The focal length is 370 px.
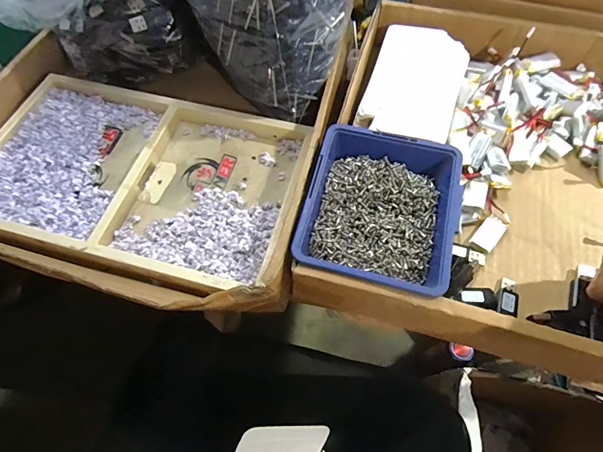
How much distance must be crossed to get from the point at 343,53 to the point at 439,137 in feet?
0.511

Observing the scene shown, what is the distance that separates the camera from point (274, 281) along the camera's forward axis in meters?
0.288

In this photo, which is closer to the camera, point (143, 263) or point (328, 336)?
point (143, 263)

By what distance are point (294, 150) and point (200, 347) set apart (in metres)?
0.597

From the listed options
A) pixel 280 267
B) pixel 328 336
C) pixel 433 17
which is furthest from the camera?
pixel 328 336

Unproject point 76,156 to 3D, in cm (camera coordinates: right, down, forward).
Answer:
(-23.6, -7.3, 37.8)

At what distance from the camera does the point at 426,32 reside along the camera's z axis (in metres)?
0.436

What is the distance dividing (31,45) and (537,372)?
0.884 m

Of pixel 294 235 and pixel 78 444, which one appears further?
pixel 78 444

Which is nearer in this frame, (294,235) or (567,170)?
(294,235)

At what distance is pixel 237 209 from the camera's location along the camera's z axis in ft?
1.181

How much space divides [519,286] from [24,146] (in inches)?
20.10

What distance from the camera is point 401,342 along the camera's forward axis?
1008 mm

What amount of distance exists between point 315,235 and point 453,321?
125mm

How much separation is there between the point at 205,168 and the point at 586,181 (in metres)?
0.400

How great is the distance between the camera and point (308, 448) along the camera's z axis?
0.273 m

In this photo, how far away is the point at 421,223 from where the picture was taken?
31.9 cm

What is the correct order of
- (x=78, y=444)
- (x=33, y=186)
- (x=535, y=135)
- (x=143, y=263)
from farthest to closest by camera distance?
(x=78, y=444)
(x=535, y=135)
(x=33, y=186)
(x=143, y=263)

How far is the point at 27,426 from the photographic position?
798 millimetres

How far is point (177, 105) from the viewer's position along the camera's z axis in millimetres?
405

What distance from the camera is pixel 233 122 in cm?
40.8

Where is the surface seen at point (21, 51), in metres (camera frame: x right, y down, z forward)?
(-0.309, -0.193, 0.399)

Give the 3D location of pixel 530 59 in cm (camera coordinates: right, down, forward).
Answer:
(26.7, -19.5, 43.3)
